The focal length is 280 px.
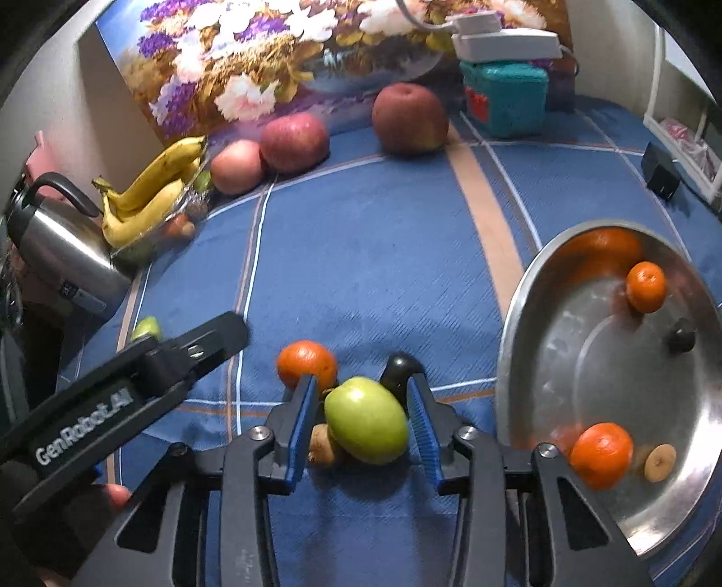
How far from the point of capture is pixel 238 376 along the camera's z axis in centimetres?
19.8

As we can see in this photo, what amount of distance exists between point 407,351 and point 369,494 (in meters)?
0.093

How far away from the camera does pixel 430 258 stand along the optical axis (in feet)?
0.626

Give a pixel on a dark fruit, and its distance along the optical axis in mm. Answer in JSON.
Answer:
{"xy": [399, 370], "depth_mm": 149}

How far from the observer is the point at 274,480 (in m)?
0.064

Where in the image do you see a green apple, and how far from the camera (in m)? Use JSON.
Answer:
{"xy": [366, 420], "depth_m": 0.127}

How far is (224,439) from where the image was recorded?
0.584ft

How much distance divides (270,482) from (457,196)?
9.02 inches

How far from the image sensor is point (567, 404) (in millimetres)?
127

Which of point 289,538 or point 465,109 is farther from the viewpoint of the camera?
point 465,109

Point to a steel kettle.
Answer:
(58, 253)

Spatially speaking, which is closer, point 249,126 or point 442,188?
point 442,188

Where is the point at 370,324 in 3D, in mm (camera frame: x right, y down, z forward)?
(7, 9, 183)

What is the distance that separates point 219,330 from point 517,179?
10.02 inches

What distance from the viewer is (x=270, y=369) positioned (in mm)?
193

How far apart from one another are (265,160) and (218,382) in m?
0.245

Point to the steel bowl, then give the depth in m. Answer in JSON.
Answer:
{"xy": [510, 342], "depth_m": 0.125}

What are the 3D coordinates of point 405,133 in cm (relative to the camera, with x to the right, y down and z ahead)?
(4.3, -16.4, 21.7)

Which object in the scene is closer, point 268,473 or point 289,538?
point 268,473

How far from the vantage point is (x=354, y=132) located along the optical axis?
0.296 meters

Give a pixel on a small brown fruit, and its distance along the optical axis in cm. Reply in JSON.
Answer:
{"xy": [323, 444], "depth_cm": 14.1}

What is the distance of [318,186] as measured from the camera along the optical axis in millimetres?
260

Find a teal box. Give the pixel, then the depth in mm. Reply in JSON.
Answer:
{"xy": [505, 101], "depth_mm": 188}
